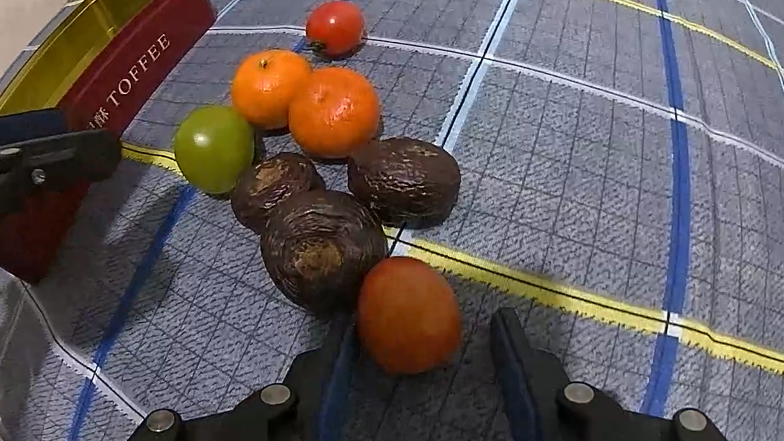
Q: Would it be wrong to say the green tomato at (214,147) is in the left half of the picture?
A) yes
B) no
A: B
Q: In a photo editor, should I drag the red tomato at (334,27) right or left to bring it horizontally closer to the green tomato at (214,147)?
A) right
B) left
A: B
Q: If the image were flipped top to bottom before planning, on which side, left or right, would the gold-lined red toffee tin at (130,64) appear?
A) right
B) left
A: B
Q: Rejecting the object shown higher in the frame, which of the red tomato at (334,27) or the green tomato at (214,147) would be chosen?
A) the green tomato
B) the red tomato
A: A
